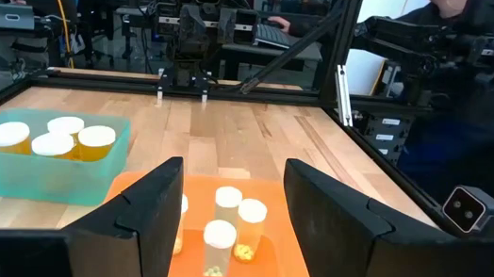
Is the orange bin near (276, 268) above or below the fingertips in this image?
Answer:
Below.
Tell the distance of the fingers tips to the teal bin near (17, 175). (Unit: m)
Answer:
0.338 metres.
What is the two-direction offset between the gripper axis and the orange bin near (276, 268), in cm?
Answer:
6.1 centimetres to the right, 19.4 centimetres down.
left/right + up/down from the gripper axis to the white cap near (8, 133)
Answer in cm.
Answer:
25.5 centimetres to the left, 8.6 centimetres down.
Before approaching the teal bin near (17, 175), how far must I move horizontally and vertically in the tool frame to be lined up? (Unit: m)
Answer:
0.232 metres to the left, 0.125 metres down.
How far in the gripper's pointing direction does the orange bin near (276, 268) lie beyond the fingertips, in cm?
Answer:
14.5 centimetres.
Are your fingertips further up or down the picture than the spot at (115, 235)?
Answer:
Up.
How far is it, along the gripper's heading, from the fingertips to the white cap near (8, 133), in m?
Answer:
0.247 metres.
